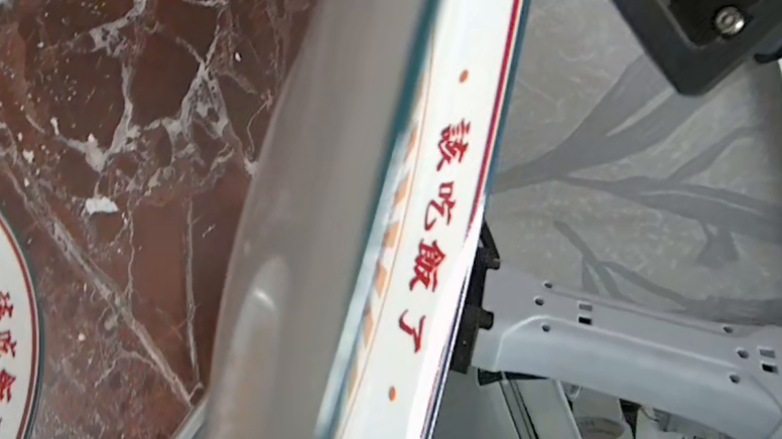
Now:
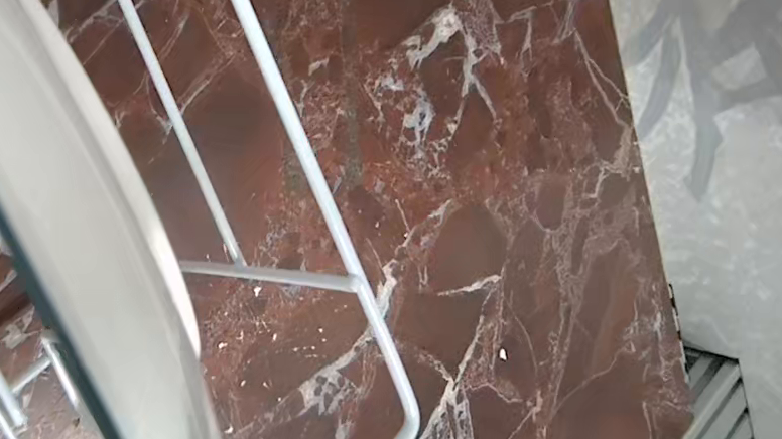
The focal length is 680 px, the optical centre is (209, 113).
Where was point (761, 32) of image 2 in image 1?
out of view
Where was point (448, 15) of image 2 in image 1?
out of view
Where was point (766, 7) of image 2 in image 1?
out of view
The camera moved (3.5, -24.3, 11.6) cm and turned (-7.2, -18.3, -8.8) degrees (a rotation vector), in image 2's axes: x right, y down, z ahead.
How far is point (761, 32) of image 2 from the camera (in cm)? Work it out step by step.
Match in image 1: out of view, so can't triangulate
Depth by eye: about 49.7 cm
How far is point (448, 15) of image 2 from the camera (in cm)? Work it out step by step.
Match in image 1: out of view, so can't triangulate
Depth by eye: about 40.6 cm
